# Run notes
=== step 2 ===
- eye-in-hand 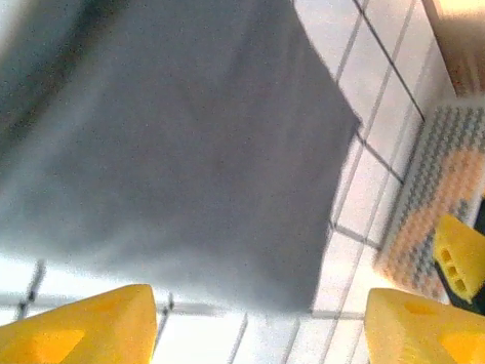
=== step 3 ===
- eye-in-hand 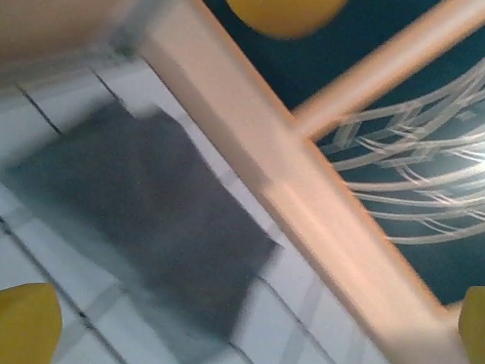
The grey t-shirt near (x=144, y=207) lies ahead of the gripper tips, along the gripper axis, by 25.7 centimeters.
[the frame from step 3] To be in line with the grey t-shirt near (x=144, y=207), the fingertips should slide 10.8 centimeters left.
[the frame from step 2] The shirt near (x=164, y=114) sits 13.6 centimeters from the gripper's fingertips.
